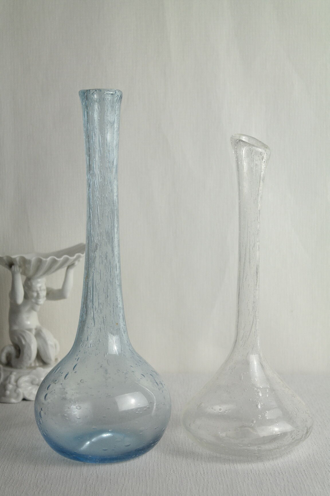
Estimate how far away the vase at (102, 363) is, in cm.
106.5
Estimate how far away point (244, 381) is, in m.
1.014
